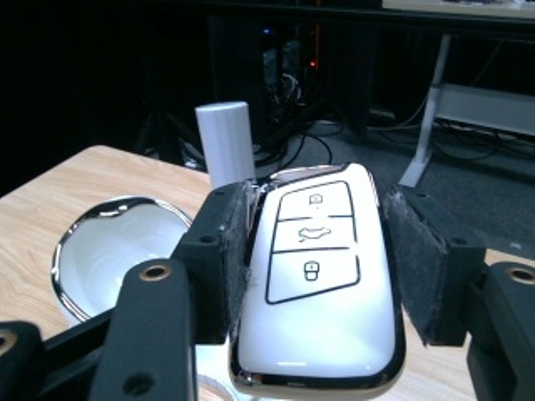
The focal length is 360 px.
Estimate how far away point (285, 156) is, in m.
1.835
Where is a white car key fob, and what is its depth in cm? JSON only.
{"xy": [320, 343], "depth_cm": 8.0}
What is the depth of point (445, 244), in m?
0.074
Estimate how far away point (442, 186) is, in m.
1.578
